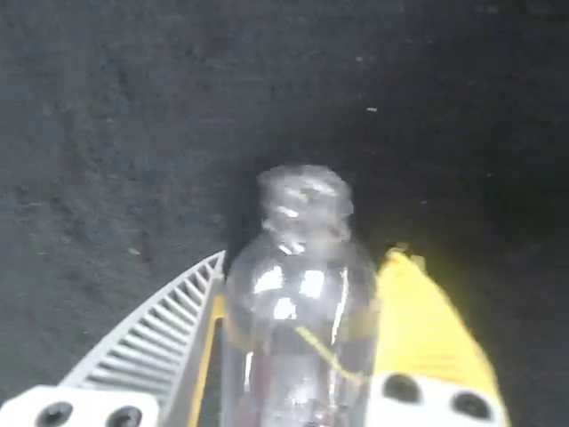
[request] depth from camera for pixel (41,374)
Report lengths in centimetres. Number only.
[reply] 16.2
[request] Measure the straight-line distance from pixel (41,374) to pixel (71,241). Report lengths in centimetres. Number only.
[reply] 6.5
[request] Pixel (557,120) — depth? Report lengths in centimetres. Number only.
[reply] 10.2
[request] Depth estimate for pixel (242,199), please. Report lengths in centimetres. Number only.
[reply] 12.2
